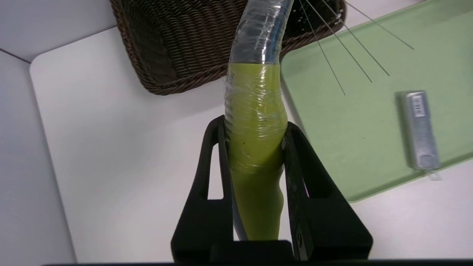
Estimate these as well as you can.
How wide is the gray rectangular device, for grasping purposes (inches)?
1.5 inches
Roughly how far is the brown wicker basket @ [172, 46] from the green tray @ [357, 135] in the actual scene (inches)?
13.9 inches
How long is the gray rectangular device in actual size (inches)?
5.0 inches
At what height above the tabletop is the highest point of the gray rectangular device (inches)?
0.7 inches
